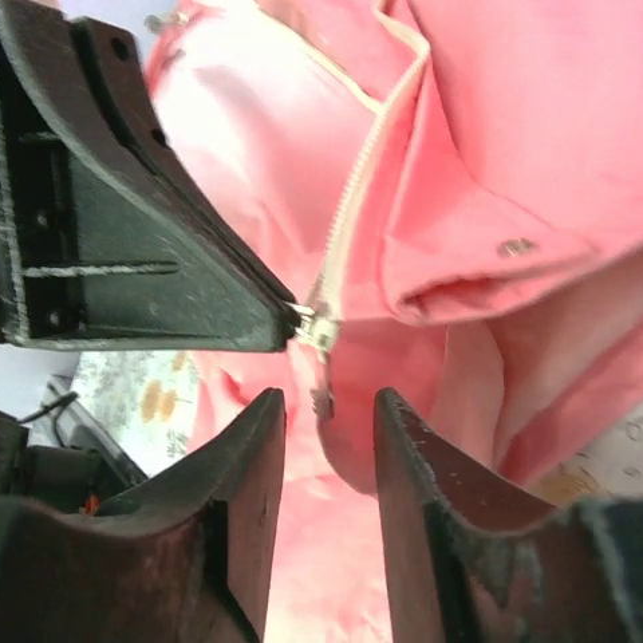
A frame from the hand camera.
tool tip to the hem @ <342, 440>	0.02 m
